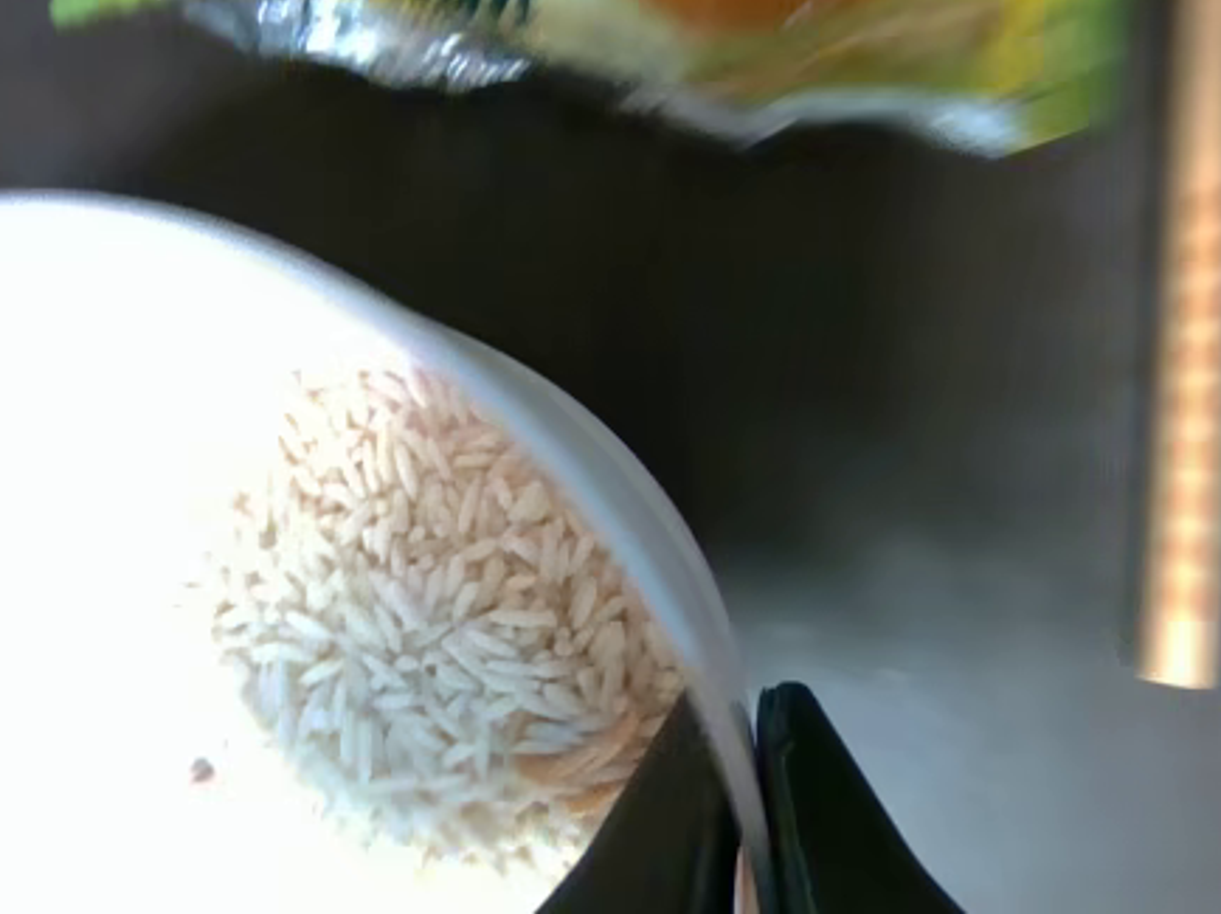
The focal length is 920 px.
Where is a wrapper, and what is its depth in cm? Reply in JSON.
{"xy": [769, 15], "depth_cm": 12.6}
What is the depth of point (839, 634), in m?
0.14
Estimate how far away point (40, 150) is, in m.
0.13
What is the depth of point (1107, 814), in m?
0.14
